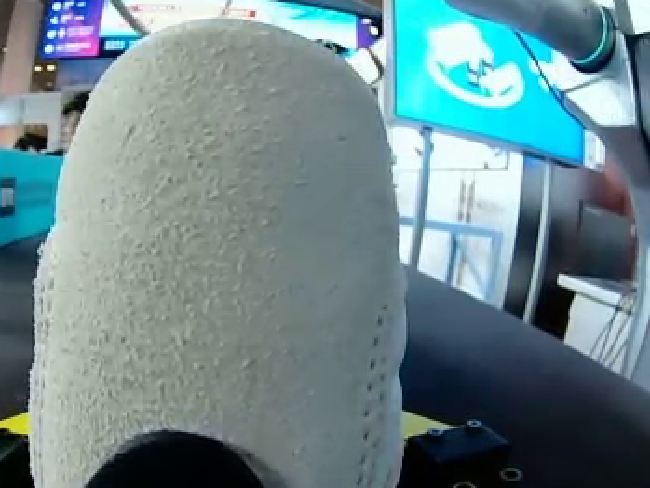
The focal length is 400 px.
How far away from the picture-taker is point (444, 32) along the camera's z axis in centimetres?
150.0

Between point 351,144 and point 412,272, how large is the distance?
1.888 ft

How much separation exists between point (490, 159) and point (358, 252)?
3782mm

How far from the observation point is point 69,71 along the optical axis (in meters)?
5.07

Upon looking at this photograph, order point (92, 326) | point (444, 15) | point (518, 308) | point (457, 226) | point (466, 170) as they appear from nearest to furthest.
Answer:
point (92, 326) → point (444, 15) → point (518, 308) → point (457, 226) → point (466, 170)

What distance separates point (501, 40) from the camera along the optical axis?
1512mm

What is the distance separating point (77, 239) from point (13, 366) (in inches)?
6.81

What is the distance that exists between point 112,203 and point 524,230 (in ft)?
7.00

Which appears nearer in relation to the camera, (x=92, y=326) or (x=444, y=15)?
(x=92, y=326)

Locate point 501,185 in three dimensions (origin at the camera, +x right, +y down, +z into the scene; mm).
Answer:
(1580, -505, 3200)

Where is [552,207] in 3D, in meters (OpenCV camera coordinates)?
(1.188, -0.187, 1.782)

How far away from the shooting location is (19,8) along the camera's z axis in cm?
440.1

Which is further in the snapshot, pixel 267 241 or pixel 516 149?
pixel 516 149

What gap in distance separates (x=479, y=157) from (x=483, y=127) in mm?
2245

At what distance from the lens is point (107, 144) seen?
5.8 cm

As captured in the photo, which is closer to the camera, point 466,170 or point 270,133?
point 270,133

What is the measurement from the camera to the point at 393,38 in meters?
1.48

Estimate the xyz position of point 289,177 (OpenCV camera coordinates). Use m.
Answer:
(-0.005, -0.011, 0.063)

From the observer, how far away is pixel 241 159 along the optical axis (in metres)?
0.06

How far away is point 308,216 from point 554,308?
217.6 centimetres

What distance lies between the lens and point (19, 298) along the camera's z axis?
9.84 inches

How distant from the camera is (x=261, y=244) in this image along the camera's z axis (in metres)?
0.06

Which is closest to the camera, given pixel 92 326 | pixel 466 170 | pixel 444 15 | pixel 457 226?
pixel 92 326
